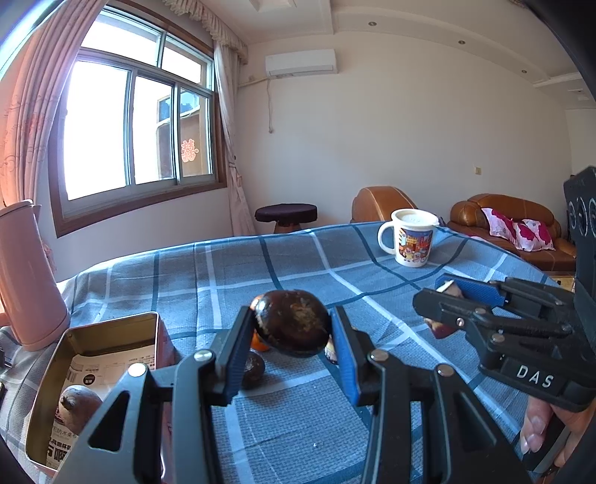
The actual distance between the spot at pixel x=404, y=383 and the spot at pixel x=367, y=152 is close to 254.3 cm.
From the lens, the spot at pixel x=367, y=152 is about 218.8 cm away.
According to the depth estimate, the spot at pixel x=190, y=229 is 175.0 cm from the camera.
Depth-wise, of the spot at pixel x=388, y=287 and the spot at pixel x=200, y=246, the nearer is the spot at pixel x=388, y=287.
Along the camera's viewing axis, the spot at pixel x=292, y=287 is 36.8 cm out.
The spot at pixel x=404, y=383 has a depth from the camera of 6.0 cm.
